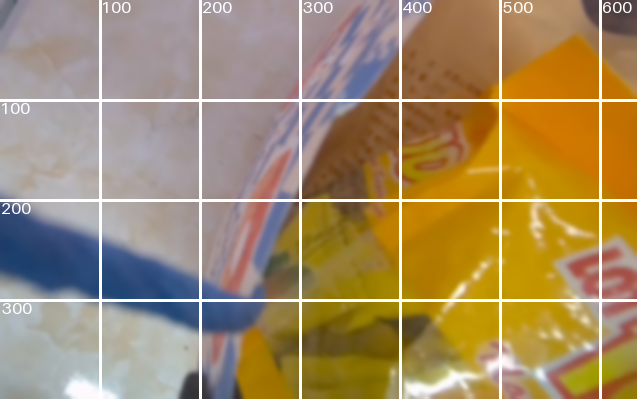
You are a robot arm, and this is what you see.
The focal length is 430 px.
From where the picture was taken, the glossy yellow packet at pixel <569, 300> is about 11.8 cm away.
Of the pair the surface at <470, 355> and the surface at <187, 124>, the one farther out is the surface at <187, 124>.
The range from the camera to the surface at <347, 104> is 8.3 cm.
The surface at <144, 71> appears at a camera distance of 32.2 cm.
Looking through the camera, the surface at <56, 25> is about 30.4 cm away.
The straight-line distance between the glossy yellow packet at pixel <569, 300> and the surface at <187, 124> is 27.6 cm.
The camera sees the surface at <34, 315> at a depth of 28.8 cm.
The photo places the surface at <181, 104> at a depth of 32.8 cm.
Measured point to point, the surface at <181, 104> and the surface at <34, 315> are 18.9 cm apart.
